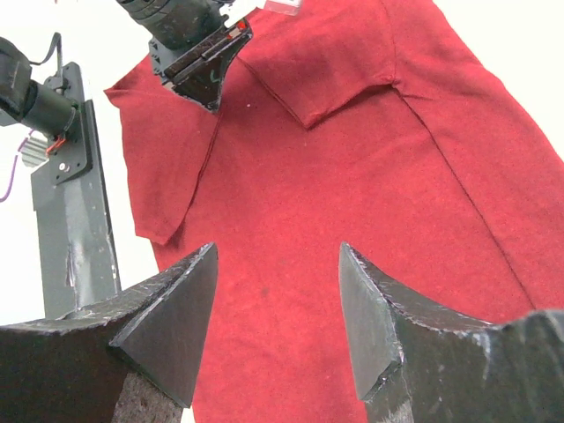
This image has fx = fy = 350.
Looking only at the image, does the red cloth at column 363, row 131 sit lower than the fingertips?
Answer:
No
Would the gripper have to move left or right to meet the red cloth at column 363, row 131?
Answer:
Right
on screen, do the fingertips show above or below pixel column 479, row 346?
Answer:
Above
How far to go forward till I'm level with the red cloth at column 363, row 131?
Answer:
Around 19.6 cm
